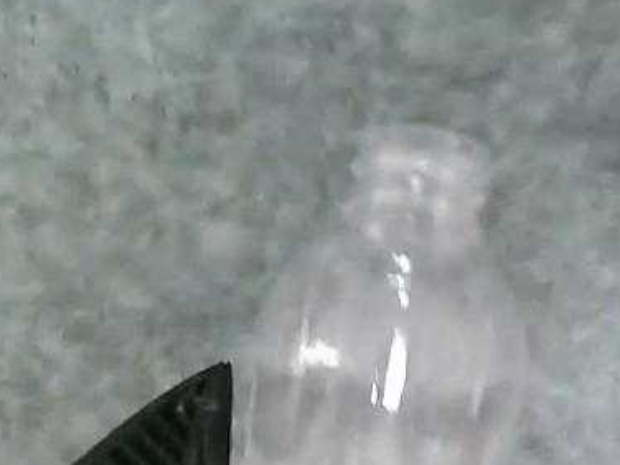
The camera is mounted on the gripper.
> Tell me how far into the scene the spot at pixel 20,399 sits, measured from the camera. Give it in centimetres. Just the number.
15
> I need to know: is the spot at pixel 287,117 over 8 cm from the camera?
Yep.
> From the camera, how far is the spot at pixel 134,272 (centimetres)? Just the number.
14
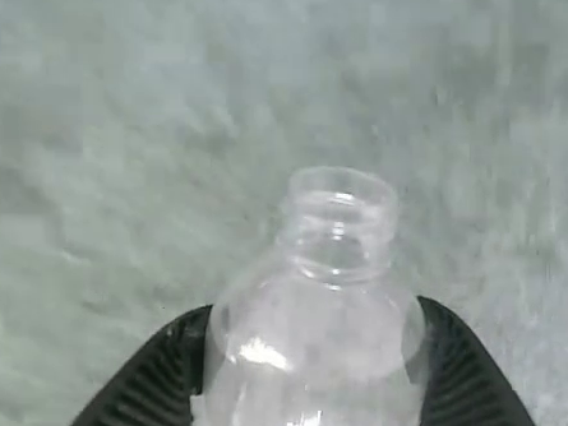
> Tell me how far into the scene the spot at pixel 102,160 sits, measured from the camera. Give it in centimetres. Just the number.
18
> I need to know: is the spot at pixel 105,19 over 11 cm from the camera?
Yep.
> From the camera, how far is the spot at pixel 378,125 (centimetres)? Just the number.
17
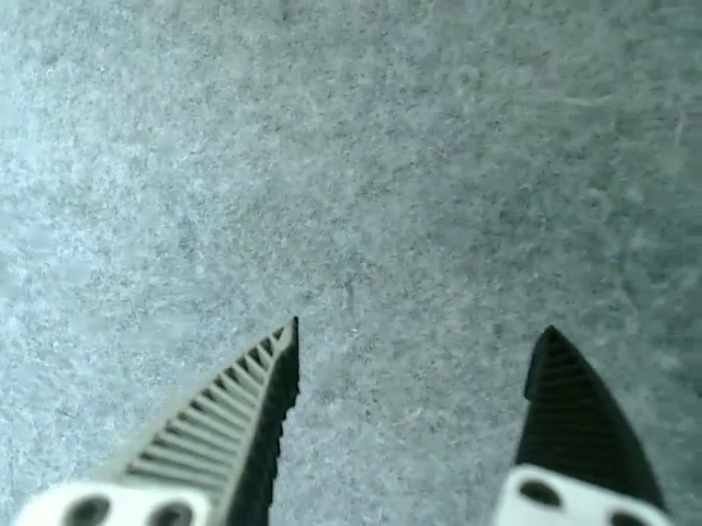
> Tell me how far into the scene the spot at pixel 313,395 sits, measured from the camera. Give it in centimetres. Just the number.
27
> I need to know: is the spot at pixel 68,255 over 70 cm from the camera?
Nope.
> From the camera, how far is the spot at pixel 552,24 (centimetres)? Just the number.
24
